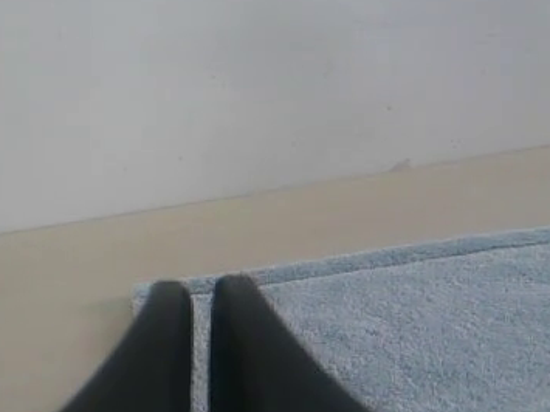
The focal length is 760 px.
Judging by eye, the surface at (332, 405) is 8.2 centimetres from the camera.
The surface at (312, 181) is at a depth of 76.0 centimetres.
In the comparison between the surface at (536, 47) and the surface at (78, 65), the closer to the camera is the surface at (78, 65).
